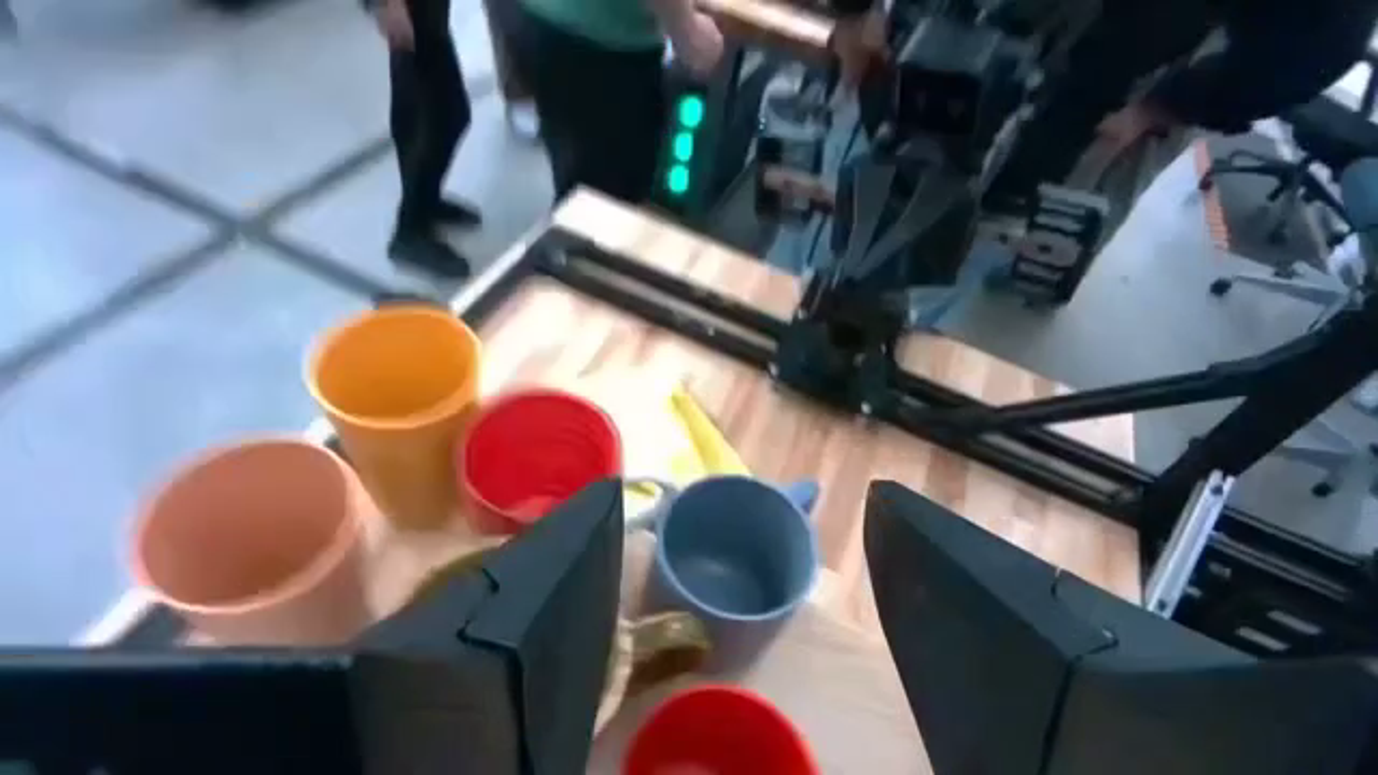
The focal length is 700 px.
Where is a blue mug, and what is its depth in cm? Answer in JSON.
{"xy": [735, 569], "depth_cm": 42.1}
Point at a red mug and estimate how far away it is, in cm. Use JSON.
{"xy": [715, 733], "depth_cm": 33.3}
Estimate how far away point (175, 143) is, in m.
2.135
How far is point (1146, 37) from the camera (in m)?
0.340
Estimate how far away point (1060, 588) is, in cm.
6.9
